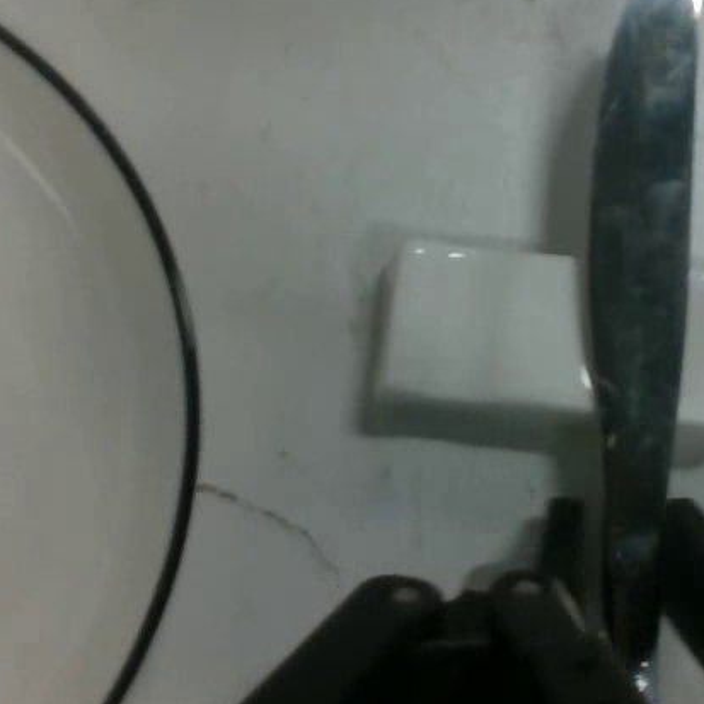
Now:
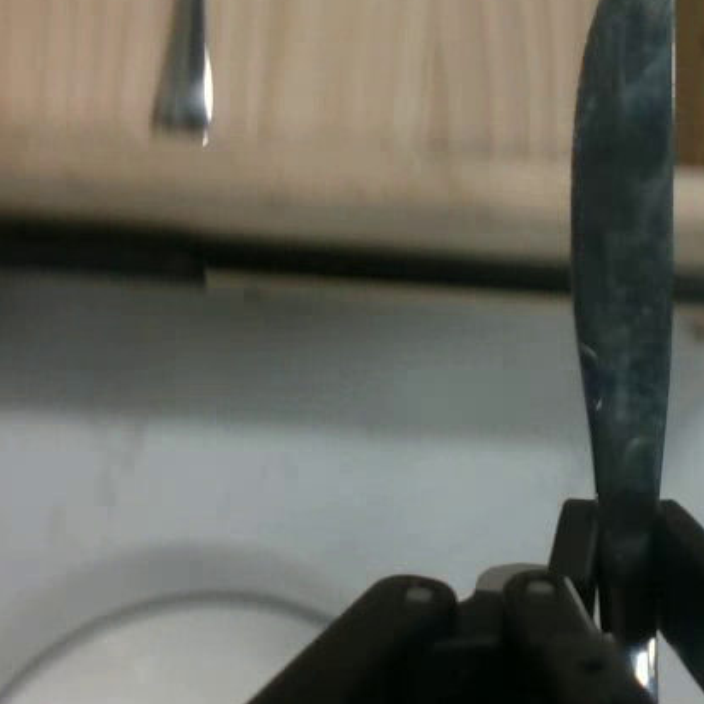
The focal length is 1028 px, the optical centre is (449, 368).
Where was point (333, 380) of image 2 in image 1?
out of view
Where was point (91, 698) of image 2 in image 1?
out of view
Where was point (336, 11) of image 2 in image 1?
out of view
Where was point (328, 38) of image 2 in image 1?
out of view
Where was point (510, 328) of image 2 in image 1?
out of view
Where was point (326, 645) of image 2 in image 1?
on the gripper
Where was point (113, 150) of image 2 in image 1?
out of view
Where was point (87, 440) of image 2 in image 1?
out of view
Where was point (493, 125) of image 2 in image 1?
out of view
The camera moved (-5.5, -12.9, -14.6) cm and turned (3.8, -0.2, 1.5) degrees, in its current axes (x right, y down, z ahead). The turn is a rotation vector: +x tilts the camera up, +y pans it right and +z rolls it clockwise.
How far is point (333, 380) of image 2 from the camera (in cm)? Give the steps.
Same point in image 1: out of view, so can't triangulate
Depth by eye ≈ 37.5 cm
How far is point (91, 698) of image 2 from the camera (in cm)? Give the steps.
Same point in image 1: out of view, so can't triangulate
Depth by eye ≈ 33.6 cm
